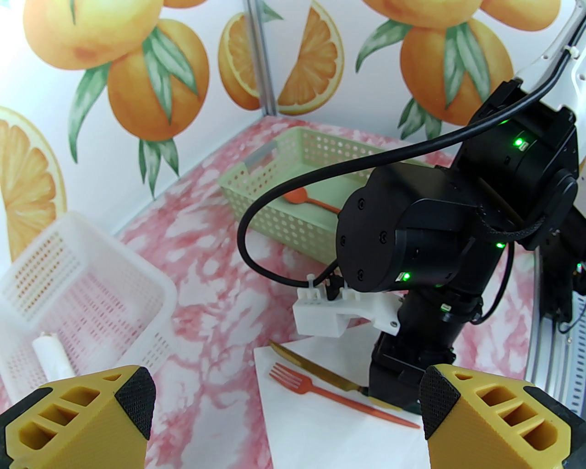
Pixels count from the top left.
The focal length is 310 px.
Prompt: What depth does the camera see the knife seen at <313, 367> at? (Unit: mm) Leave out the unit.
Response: 323

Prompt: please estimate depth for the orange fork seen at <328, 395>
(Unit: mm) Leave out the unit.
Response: 297

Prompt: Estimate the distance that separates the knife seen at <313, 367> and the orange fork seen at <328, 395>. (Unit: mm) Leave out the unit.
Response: 39

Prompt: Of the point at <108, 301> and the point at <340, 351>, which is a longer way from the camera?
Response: point at <108, 301>

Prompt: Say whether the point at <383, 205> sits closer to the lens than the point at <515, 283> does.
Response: Yes

